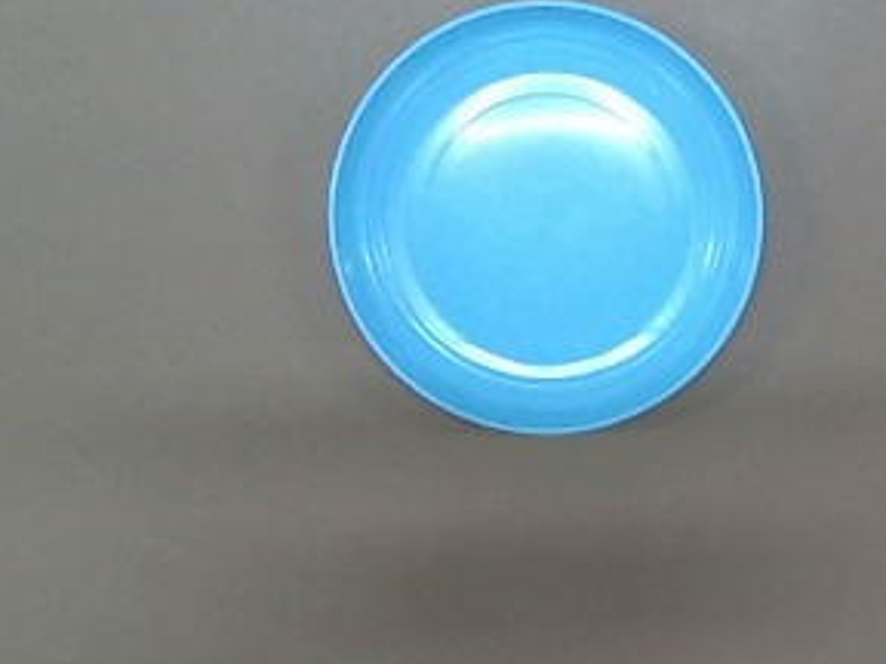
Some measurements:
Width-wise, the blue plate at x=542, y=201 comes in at 197 mm.
